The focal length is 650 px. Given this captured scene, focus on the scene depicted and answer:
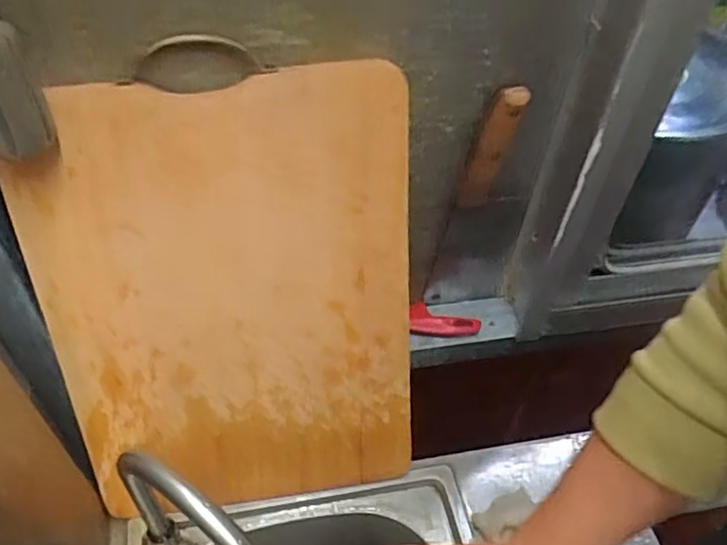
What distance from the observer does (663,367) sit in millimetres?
414

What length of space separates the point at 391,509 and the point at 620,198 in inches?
15.46

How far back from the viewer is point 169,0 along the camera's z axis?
43.9 centimetres

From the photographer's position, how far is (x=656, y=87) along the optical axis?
52.2 centimetres

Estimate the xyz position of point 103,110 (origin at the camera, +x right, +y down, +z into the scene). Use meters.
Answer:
(-0.182, -0.112, 0.456)

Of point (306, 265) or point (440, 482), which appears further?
point (440, 482)

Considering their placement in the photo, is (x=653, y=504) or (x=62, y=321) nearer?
(x=653, y=504)

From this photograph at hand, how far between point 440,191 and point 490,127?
0.090 meters

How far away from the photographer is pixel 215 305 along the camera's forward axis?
55.2 centimetres

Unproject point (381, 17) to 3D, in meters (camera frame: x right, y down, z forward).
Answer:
(0.012, -0.185, 0.492)

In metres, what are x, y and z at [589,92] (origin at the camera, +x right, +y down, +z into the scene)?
(0.203, -0.160, 0.605)

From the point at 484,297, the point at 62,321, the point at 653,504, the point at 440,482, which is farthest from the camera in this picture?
the point at 484,297

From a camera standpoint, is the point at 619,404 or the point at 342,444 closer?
the point at 619,404

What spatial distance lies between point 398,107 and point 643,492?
1.104 feet

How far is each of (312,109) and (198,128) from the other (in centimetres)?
8.4

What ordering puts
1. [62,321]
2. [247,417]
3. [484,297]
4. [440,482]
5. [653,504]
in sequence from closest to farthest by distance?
[653,504] → [62,321] → [247,417] → [440,482] → [484,297]

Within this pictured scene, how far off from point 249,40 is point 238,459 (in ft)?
1.259

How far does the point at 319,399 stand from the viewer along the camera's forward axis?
0.618m

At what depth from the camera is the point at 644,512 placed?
434 mm

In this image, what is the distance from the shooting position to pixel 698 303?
16.34 inches

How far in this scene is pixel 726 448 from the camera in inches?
15.54

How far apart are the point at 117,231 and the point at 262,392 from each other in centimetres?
20.1

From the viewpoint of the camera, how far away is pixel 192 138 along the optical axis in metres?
0.478
